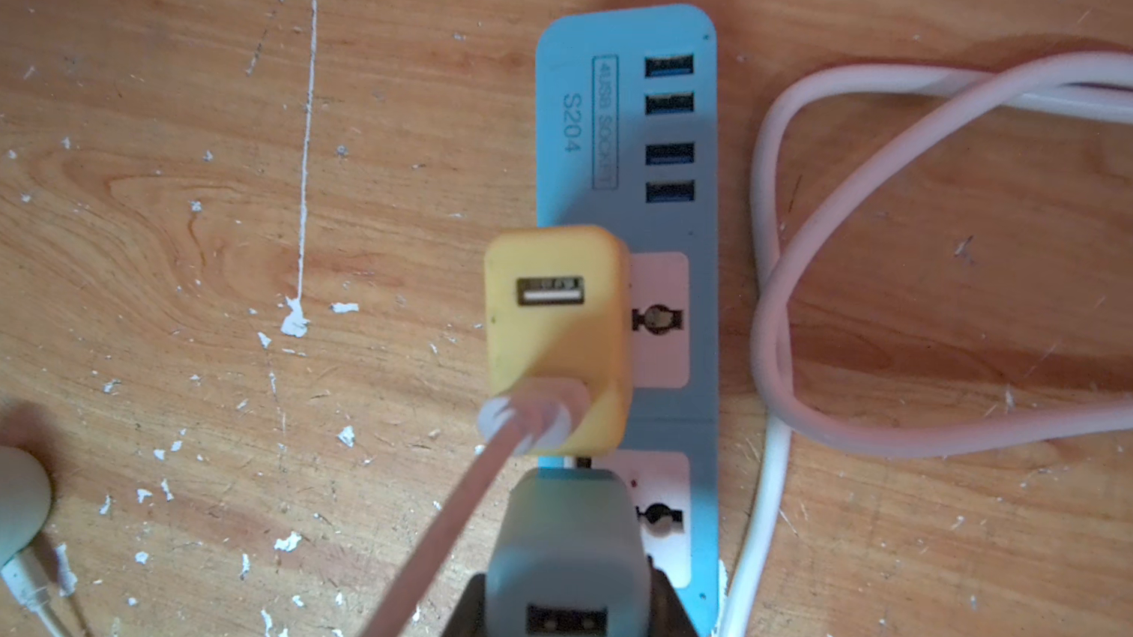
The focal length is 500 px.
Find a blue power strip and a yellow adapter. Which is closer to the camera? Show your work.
Blue power strip: at (626, 79), depth ≈ 13.5 cm
Yellow adapter: at (557, 273), depth ≈ 9.6 cm
Compare the depths: 9.6 < 13.5
Closer: yellow adapter
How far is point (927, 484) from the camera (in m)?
0.15
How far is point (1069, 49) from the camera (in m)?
0.15
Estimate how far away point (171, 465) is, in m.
0.20
